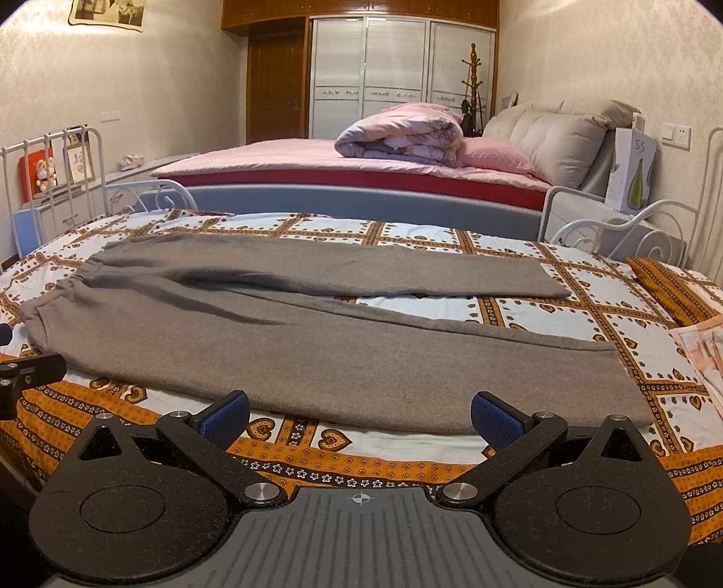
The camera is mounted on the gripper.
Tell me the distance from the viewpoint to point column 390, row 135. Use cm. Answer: The camera is 133.0 cm from point column 390, row 135.
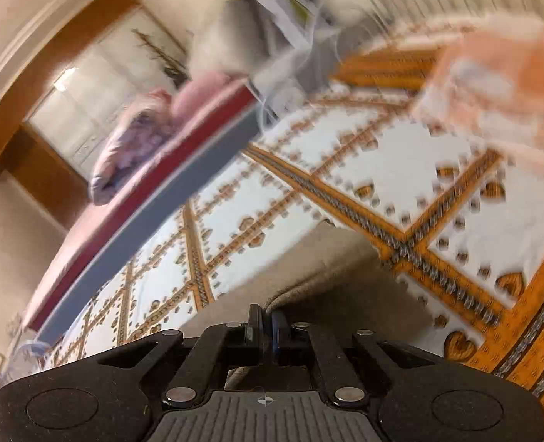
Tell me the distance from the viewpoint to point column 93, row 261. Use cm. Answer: The camera is 114.6 cm from point column 93, row 261.
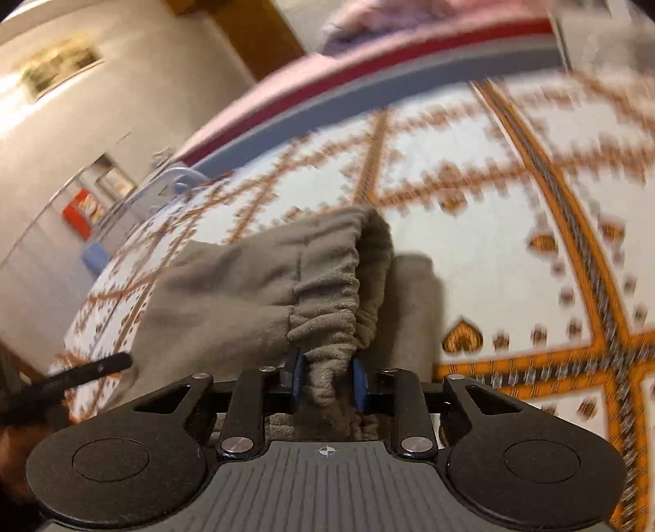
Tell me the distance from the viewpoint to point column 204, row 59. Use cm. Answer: The camera is 300.0 cm from point column 204, row 59.
